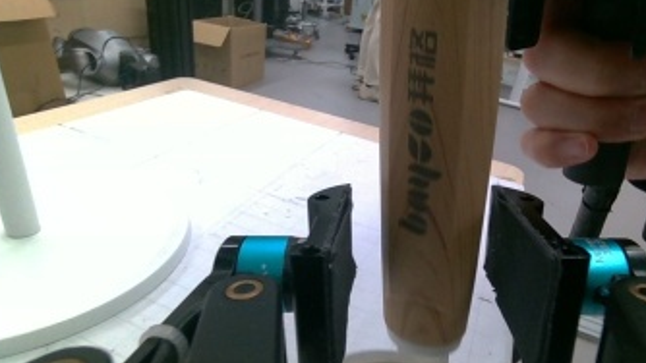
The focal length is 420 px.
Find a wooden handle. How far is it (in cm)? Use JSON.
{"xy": [441, 2], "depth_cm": 7.6}
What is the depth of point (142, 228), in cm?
31.3
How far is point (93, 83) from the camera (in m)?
2.239
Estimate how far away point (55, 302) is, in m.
0.243
